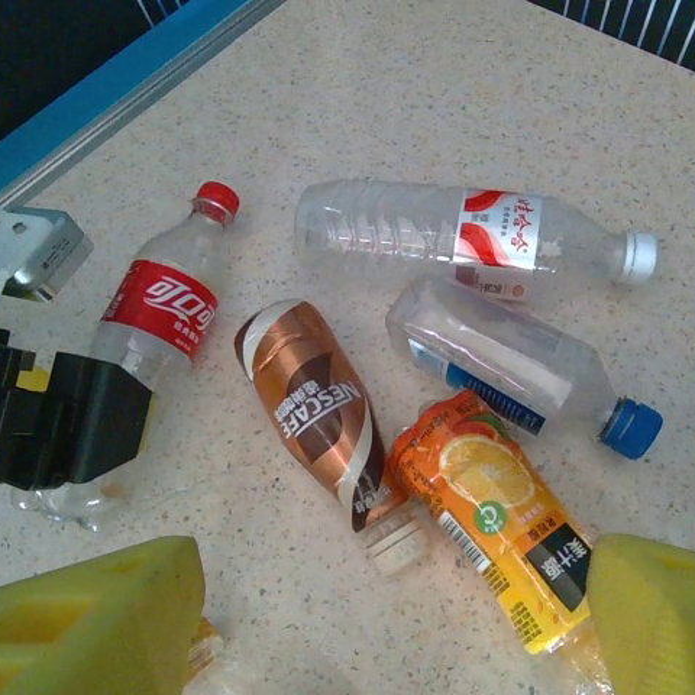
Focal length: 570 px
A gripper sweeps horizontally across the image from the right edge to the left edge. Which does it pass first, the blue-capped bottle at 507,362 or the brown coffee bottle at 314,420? the blue-capped bottle
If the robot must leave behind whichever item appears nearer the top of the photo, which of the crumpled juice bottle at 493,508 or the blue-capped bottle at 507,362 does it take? the crumpled juice bottle
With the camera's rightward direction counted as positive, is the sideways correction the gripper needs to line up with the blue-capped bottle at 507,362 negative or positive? positive
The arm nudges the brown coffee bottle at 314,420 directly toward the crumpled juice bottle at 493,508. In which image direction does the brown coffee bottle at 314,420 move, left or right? right
